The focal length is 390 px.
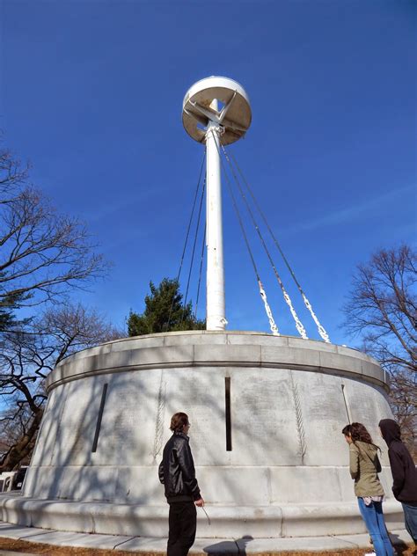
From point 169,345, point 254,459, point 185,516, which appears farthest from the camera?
point 169,345

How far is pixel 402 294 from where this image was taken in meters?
26.1

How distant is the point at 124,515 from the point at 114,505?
0.96 ft

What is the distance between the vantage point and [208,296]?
496 inches

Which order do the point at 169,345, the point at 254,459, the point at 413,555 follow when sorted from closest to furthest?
the point at 413,555 < the point at 254,459 < the point at 169,345

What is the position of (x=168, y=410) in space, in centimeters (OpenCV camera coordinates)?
(-75, 248, 736)

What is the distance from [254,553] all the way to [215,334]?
3.96 m

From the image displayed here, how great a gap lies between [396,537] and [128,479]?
4384 mm

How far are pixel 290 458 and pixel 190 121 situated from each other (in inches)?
540

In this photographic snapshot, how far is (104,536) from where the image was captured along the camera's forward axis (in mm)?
6020

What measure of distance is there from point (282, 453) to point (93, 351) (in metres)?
4.81

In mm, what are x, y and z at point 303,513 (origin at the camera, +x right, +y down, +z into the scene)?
(1483, 3657, 6109)

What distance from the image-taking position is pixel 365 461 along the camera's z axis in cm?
492

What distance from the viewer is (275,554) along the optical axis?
17.1ft

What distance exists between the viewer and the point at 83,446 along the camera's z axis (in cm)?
790

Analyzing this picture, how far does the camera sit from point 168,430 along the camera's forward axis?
7.15 m

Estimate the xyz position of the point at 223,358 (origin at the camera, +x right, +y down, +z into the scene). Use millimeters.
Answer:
(300, 1570, 7668)

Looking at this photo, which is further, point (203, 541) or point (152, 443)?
point (152, 443)

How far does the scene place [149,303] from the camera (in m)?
29.3

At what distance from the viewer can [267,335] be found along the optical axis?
8492 millimetres

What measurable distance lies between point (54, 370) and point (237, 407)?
16.9 ft

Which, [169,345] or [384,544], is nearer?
[384,544]

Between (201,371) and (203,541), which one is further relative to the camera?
(201,371)
